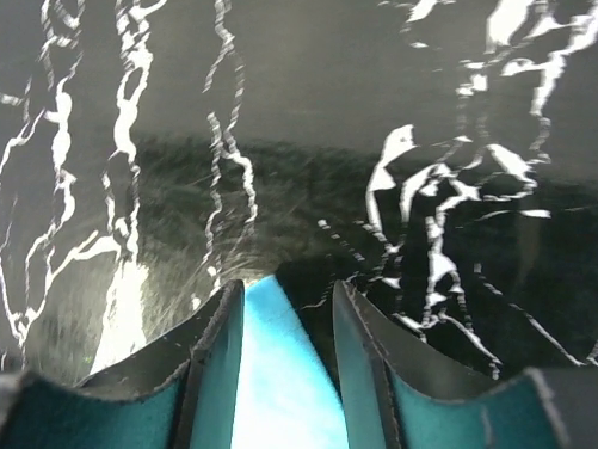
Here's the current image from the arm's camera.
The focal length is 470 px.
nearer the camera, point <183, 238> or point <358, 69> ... Point <358, 69>.
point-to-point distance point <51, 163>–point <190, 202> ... 7.0 cm.
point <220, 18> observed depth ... 16.7 cm.
